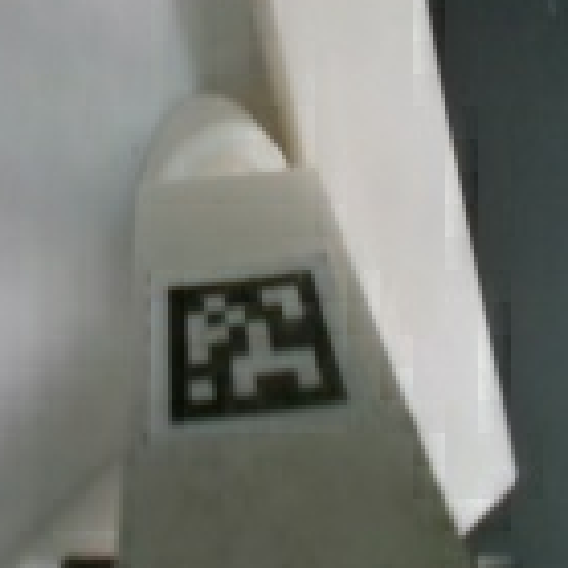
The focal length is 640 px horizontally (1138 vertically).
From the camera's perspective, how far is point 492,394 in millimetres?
141

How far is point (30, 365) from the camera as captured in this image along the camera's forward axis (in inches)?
5.72

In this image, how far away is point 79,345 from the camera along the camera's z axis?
0.147m

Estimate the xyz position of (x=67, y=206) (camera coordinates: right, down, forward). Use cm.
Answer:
(-4.9, -1.0, 14.2)

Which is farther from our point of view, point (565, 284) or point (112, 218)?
point (565, 284)

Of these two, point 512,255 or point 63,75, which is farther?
point 512,255

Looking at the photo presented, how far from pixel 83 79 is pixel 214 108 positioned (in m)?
0.029

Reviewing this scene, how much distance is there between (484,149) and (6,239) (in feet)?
0.376

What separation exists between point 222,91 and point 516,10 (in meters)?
0.072

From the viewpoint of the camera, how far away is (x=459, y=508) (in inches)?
5.63

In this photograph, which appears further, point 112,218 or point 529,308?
point 529,308

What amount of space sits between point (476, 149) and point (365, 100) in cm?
5.0

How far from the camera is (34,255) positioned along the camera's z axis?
142 mm

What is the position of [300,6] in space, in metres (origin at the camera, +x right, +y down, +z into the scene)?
(0.003, -0.029, 0.120)

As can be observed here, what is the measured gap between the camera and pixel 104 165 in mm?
142

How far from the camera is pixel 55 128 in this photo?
139 millimetres

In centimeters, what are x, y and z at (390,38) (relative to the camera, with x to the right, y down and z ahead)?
(2.0, -2.6, 12.4)

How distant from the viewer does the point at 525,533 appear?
183mm

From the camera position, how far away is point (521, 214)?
0.169 metres

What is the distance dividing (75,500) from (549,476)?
12.5 centimetres
